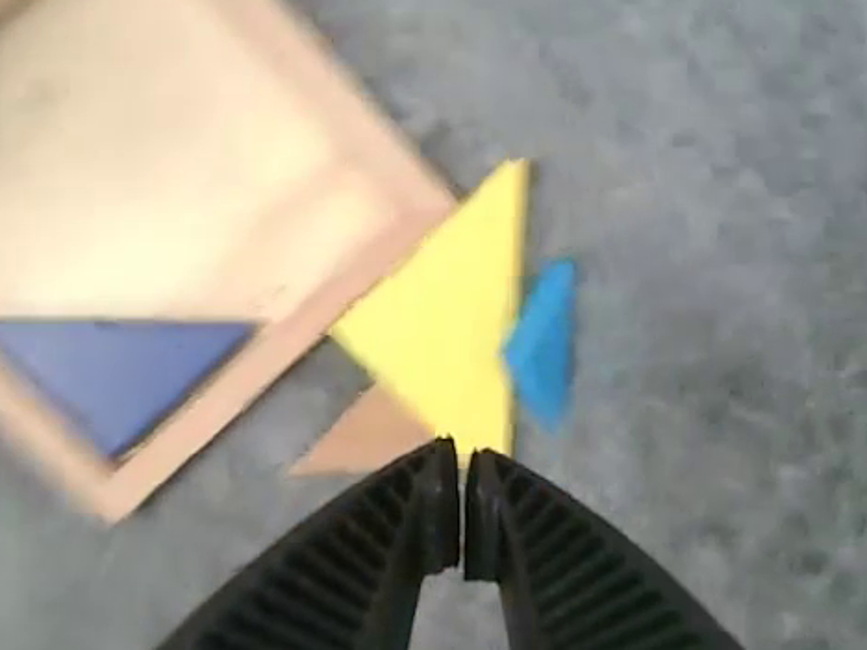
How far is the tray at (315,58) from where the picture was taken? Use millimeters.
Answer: 217 mm
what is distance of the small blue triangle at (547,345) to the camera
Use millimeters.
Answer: 229 mm
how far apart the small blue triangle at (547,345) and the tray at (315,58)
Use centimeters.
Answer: 9.7 cm
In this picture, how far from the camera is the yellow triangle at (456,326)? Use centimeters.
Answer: 22.9 cm
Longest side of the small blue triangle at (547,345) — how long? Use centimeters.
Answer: 4.5 cm
